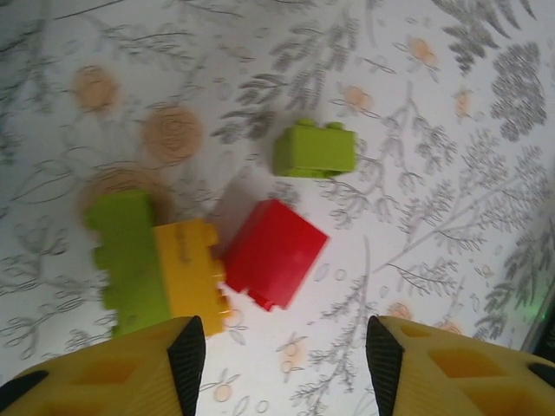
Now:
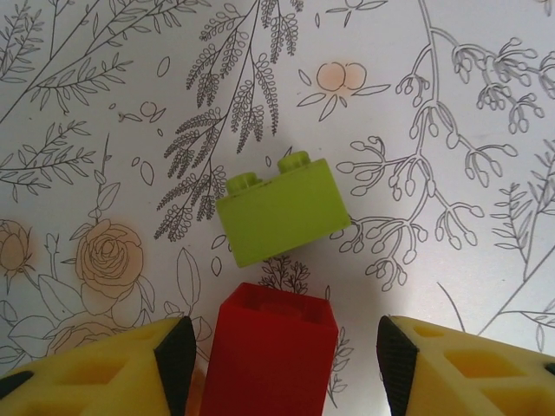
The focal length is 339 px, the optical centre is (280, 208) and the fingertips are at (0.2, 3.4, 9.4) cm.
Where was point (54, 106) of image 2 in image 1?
[176, 12]
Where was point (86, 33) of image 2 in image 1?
out of view
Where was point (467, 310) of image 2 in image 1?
[373, 257]
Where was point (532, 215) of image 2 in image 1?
[420, 219]
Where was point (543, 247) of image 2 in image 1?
[418, 237]
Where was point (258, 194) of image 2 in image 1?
[318, 133]
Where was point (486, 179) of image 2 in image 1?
[406, 190]
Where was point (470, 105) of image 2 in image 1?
[412, 148]
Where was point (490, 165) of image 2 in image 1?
[410, 184]
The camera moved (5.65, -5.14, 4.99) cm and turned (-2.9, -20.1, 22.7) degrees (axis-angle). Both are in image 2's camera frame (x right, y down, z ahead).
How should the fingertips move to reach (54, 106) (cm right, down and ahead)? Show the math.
Match in image 1: (176, 12)
Lens distortion: small
With the camera's turn undone = (176, 12) rotated by (2.9, 20.1, -22.7) degrees = (227, 36)
Parallax in x = 227 − 54 = 173 px
Pixels from centre = 227 − 280 = -53 px
Depth = (focal length × move right − pixels from centre × move ahead) / parallax = (339 × 5.65 − (-53) × 4.99) / 173 = (1915.35 − (-264.47)) / 173 = 2179.82 / 173 = 12.6 cm
Right of the camera = (x − centre x) × depth / focal length = (54 − 280) × 12.6 / 339 = -8.4 cm
Down from the camera = (y − centre y) × depth / focal length = (106 − 208) × 12.6 / 339 = -3.8 cm
From the fingertips = (right, down, depth) − fingertips = (-8.4, -3.8, 12.6) − (0.2, 3.4, 9.4) = (-8.6, -7.2, 3.2) cm
If I closed now, would that point be between the fingertips? no
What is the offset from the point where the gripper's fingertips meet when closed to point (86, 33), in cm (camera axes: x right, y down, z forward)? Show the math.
Match in image 1: out of view, so can't triangulate
Estimated depth ≈ 12.6 cm
Right of the camera = (x − centre x) × depth / focal length = (86 − 280) × 12.6 / 339 = -7.2 cm
Down from the camera = (y − centre y) × depth / focal length = (33 − 208) × 12.6 / 339 = -6.5 cm
From the fingertips = (right, down, depth) − fingertips = (-7.2, -6.5, 12.6) − (0.2, 3.4, 9.4) = (-7.4, -9.9, 3.2) cm
If I closed now, would that point be between the fingertips? no
